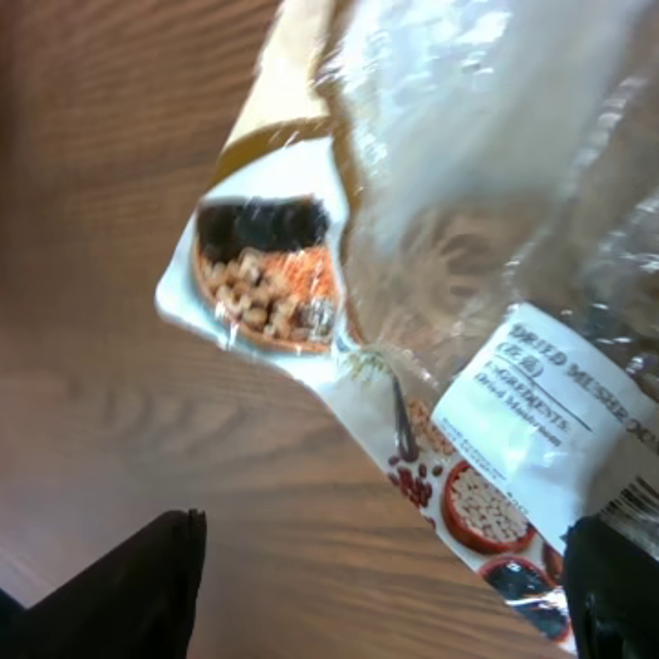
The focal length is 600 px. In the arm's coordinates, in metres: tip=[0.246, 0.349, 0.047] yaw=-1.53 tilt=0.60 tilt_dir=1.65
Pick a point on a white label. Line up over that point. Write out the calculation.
White label: at (548, 418)
Spot straight below the gripper: (456, 467)
Gap right in the image ≈ 0.015 m
Gap up in the image ≈ 0.016 m
Image right, in the arm's axes = (cos(yaw), sin(yaw)) = (cos(-1.53), sin(-1.53)) = (0.041, -0.999)
Image up, in the arm's axes = (-sin(yaw), cos(yaw)) = (0.999, 0.041)
Move = gap right * image right + gap up * image up = 0.015 * (0.041, -0.999) + 0.016 * (0.999, 0.041) = (0.017, -0.014) m
Target = tip + move = (0.246, 0.349) + (0.017, -0.014) = (0.263, 0.335) m
Distance to move = sqrt(0.017^2 + (-0.014)^2) = 0.022 m
Lined up before the move (within 0.02 m)? 0.022 >= 0.02, so no
